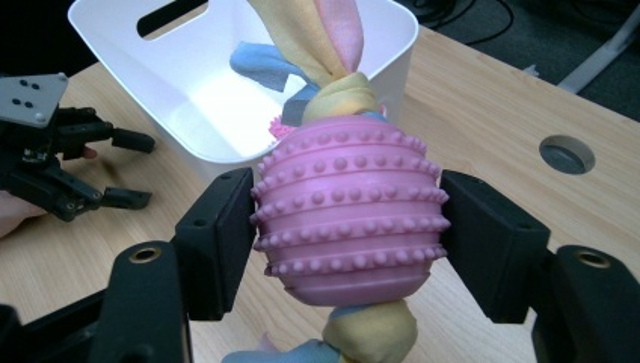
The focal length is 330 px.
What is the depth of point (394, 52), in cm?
26.2
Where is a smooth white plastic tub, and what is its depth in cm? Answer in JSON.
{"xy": [212, 109], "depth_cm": 39.9}
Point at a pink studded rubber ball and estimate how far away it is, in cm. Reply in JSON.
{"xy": [349, 197], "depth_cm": 7.4}
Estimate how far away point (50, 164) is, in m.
0.285
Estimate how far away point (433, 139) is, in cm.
35.2
